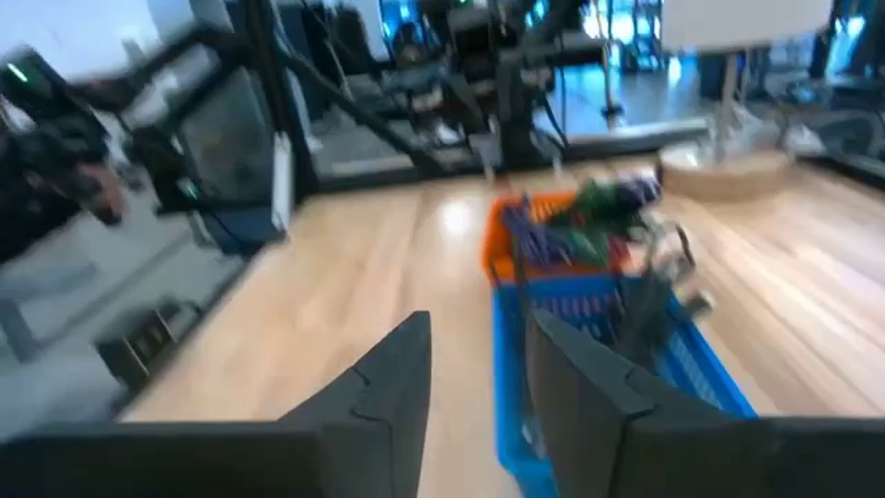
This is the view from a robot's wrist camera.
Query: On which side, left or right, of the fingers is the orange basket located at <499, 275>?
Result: The orange basket located at <499, 275>? right.
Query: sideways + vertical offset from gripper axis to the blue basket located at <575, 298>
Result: Aligning the claw with the blue basket located at <575, 298> in the gripper's frame takes 8.5 centimetres to the right and 8.5 centimetres down.
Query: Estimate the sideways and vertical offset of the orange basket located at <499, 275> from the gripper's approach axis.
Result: It's 3.5 centimetres to the right and 8.0 centimetres down.
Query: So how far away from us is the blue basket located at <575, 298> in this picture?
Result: Looks like 31.4 centimetres.
